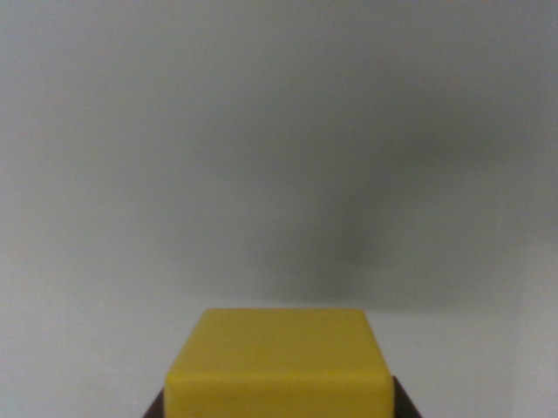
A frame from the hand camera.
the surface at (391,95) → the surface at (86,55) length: 110 mm
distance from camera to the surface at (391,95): 190 mm
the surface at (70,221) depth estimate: 203 mm
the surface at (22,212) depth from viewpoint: 203 mm
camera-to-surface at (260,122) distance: 194 mm
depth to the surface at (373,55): 188 mm
